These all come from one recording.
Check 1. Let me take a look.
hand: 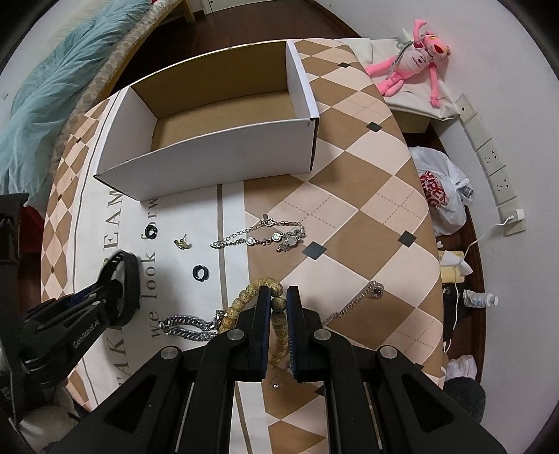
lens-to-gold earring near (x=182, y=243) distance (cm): 18.1
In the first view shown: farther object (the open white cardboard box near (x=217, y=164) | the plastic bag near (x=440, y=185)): plastic bag
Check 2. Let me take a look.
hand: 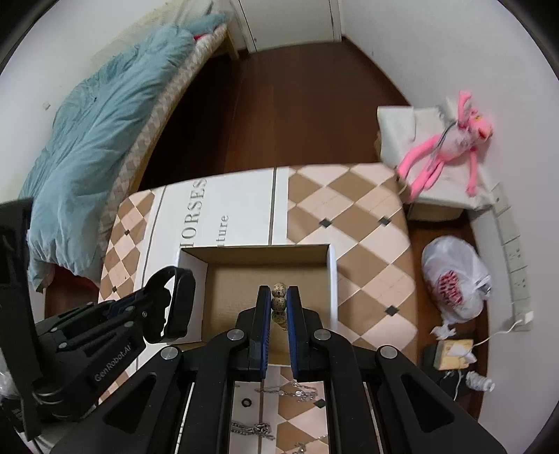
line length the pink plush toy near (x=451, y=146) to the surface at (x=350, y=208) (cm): 54.3
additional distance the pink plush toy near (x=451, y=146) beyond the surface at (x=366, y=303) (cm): 23.1
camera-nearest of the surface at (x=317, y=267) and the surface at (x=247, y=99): surface at (x=317, y=267)
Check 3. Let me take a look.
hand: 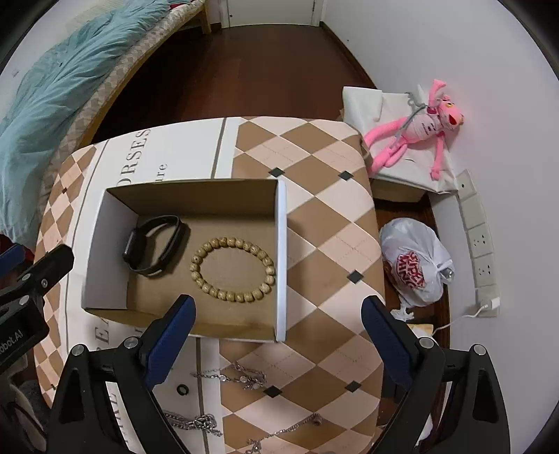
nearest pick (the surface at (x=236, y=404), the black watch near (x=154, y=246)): surface at (x=236, y=404)
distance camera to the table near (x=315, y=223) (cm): 23.0
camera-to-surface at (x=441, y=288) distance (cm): 54.1
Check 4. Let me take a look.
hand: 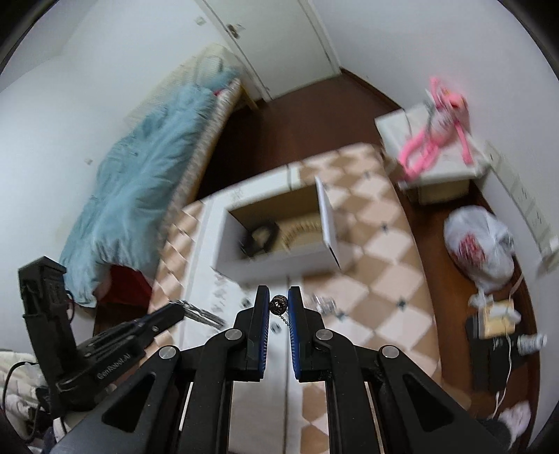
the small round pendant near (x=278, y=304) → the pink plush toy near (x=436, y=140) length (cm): 84.4
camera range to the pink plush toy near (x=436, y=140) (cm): 57.7
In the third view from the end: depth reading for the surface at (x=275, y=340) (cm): 23.7
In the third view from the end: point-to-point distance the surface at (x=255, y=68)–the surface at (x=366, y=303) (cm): 188.8
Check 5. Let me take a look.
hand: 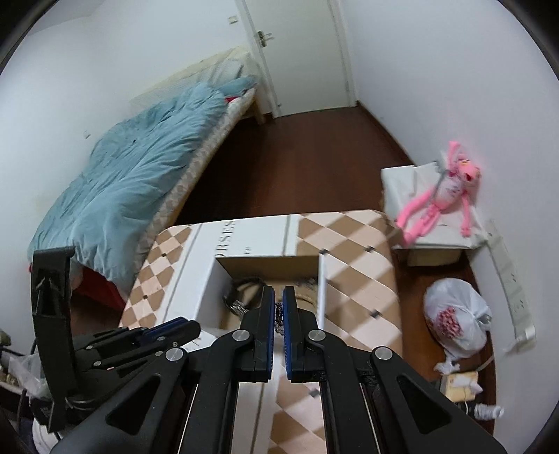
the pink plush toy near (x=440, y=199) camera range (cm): 61.3
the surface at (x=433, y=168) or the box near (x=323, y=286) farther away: surface at (x=433, y=168)
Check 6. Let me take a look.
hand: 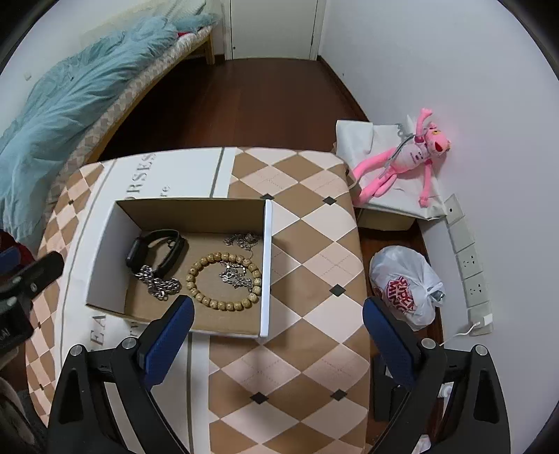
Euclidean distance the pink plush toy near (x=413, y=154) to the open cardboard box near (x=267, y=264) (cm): 67.8
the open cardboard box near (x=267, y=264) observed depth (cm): 16.8
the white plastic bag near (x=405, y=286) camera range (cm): 50.5
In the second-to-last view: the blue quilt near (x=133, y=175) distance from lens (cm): 59.1
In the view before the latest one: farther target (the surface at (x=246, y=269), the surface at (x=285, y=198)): surface at (x=285, y=198)
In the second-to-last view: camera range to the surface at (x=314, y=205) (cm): 113.1
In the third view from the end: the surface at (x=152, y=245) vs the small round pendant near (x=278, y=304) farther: surface at (x=152, y=245)
